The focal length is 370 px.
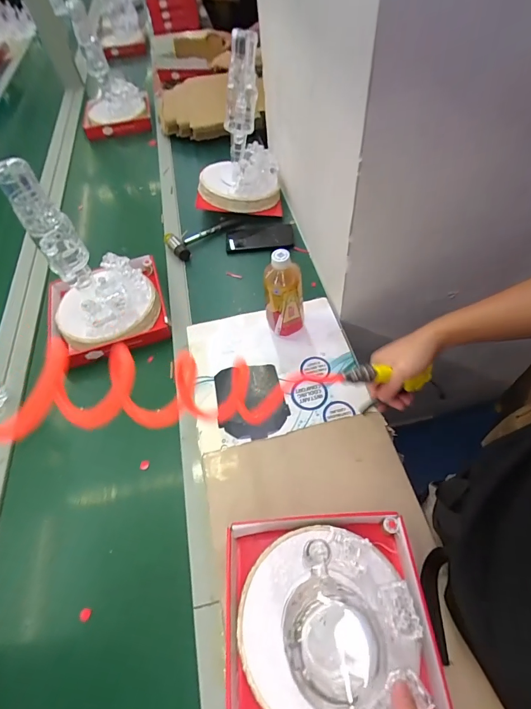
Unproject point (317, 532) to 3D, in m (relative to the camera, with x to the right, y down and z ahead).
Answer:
(0.069, 0.238, 0.492)

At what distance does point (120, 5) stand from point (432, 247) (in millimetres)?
2496

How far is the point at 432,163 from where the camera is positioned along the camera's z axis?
0.56 meters

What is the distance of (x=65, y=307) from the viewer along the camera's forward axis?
0.73 m

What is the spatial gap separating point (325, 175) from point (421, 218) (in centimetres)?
18.8

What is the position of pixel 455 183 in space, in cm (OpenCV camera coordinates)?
(31.7, -28.4, 60.8)

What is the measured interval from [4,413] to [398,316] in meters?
0.80

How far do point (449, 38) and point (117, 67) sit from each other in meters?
2.33

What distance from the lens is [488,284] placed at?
780 millimetres

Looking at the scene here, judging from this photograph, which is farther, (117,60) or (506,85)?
(117,60)

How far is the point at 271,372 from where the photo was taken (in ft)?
2.29

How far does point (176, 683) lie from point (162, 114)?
1.55m

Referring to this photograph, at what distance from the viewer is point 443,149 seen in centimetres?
53.7

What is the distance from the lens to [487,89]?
45.1 centimetres

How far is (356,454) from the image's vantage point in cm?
59.0

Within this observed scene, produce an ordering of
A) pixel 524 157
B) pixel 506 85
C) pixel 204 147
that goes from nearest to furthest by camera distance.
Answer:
pixel 506 85, pixel 524 157, pixel 204 147

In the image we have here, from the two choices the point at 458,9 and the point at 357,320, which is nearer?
the point at 458,9

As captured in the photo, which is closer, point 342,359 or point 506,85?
point 506,85

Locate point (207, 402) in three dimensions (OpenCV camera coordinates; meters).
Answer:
(-0.104, 0.087, 0.658)

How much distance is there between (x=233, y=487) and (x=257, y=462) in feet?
0.18

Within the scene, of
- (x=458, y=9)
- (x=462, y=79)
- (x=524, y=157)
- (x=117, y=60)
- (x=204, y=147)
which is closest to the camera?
(x=458, y=9)

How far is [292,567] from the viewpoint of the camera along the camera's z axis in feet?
1.55

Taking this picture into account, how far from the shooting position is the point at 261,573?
0.47 m
